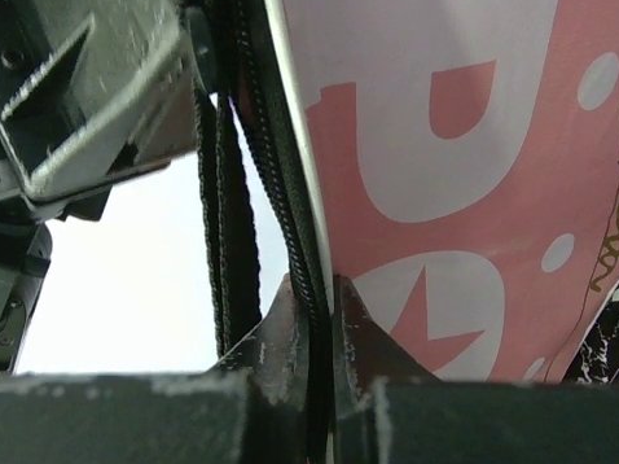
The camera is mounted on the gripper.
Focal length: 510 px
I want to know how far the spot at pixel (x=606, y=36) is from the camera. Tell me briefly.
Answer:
15.9 cm from the camera.
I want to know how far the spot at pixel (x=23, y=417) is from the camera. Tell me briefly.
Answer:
3.4 cm from the camera.
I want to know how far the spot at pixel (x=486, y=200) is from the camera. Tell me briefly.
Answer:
17.4 cm from the camera.
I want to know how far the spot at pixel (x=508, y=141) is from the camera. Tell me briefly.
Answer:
16.4 cm from the camera.
